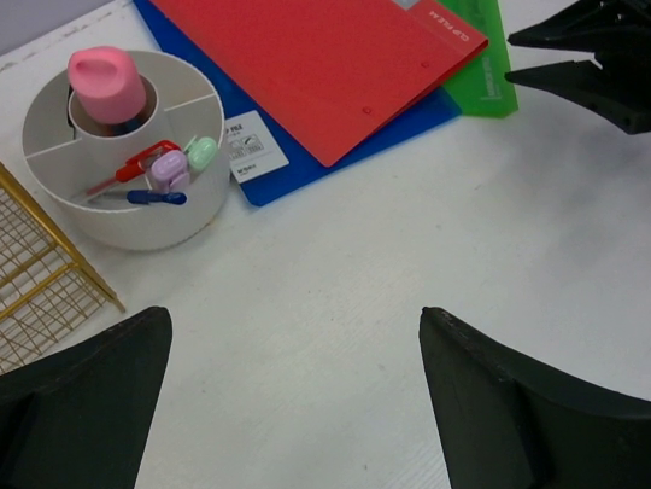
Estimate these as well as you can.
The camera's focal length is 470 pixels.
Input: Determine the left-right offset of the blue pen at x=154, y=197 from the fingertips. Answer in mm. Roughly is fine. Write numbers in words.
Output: ninety-six millimetres to the left
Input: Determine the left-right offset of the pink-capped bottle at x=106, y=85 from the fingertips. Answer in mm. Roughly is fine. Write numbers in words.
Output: one hundred twenty-three millimetres to the left
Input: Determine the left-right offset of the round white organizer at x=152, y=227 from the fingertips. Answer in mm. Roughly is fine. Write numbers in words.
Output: one hundred fifteen millimetres to the left
